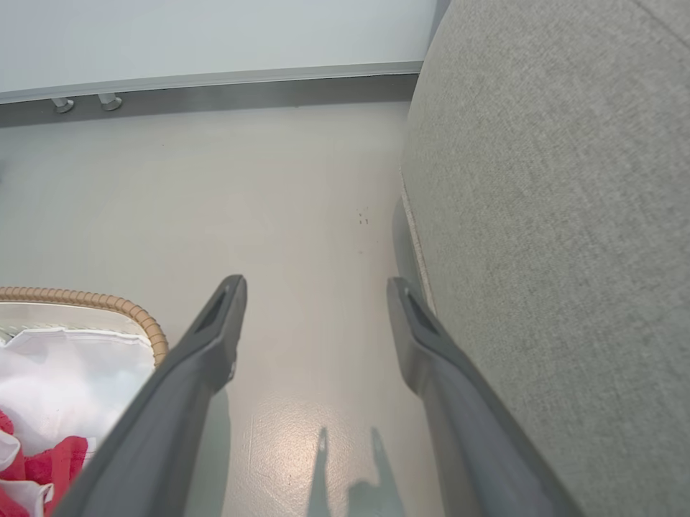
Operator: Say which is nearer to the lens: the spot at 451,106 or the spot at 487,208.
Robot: the spot at 487,208
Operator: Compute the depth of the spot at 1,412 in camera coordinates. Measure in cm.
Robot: 26.5cm
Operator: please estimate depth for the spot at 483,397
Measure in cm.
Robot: 7.1cm
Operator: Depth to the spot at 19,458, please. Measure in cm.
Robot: 23.8cm
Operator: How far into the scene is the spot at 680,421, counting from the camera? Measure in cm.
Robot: 11.0cm
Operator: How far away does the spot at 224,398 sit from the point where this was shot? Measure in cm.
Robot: 36.1cm
